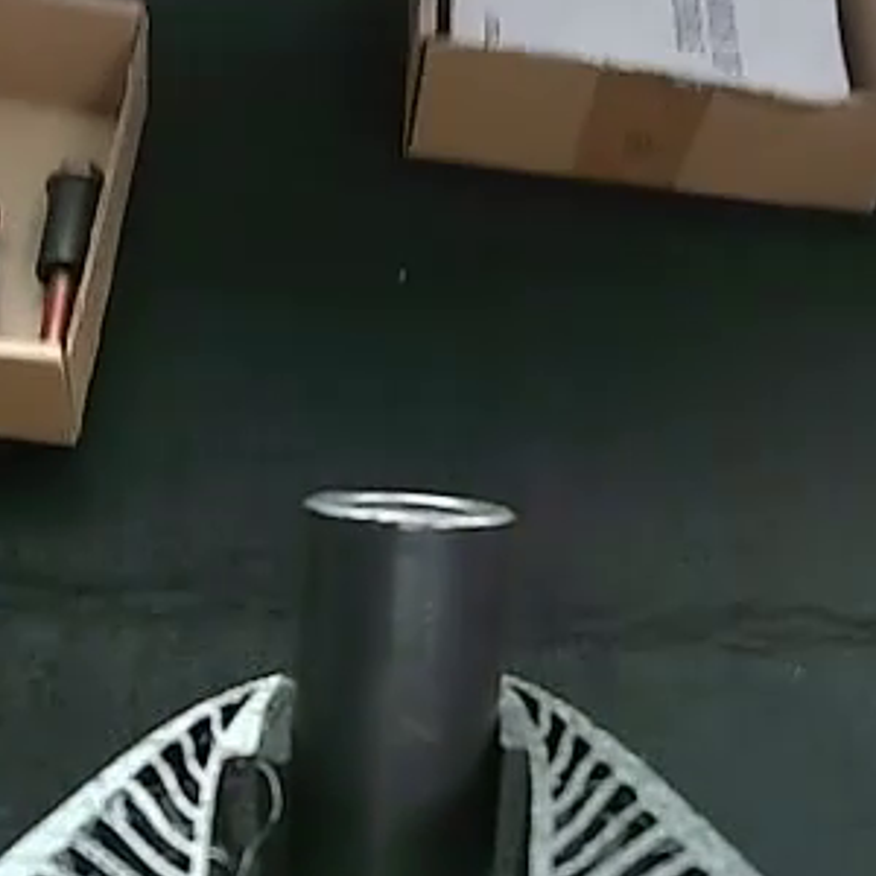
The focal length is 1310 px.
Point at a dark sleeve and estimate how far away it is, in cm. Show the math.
Position in the image: (398, 711)
Edge pixels: (294, 696), (497, 720)
Size in the image = √((497 − 294)² + (720 − 696)²) = 204 px
Actual size ≈ 1.9 cm
Distance = focal length × actual size ÷ size in the image = 1310 × 1.9 ÷ 204 = 12.2 cm
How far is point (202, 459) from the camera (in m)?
0.403
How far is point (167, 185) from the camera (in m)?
0.465
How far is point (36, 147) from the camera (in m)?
0.460
